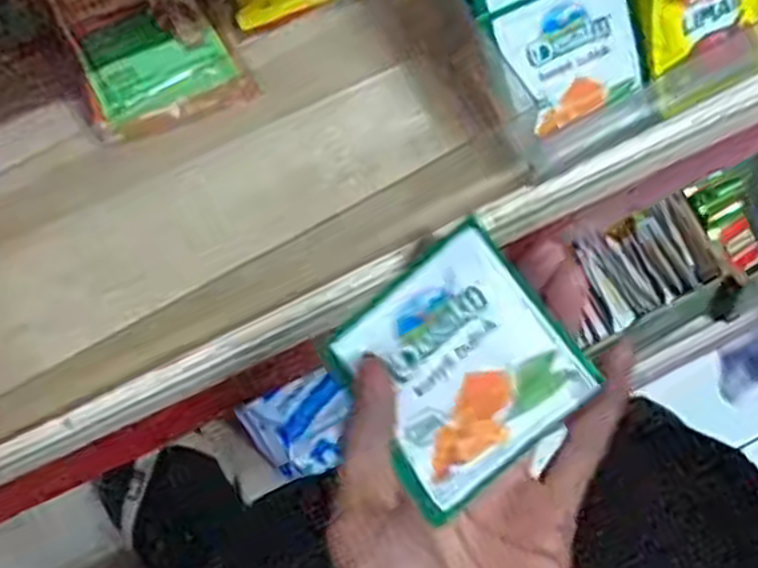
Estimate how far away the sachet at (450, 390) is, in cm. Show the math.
Opposite edges: (402, 483), (576, 342)
Actual size ~ 8.0 cm
Size in the image = sqrt((576 - 402)**2 + (483 - 342)**2) = 224 px
Focal length ~ 950 px
Distance from the camera = focal length * actual size / size in the image = 950 * 8.0 / 224 = 33.9 cm
